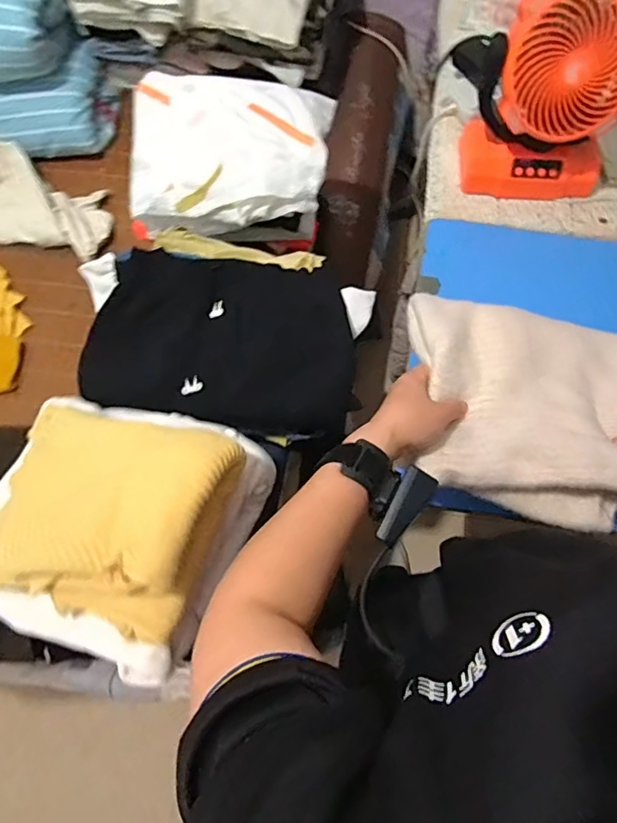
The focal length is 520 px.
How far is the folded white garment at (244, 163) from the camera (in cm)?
78.8
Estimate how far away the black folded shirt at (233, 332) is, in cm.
61.5
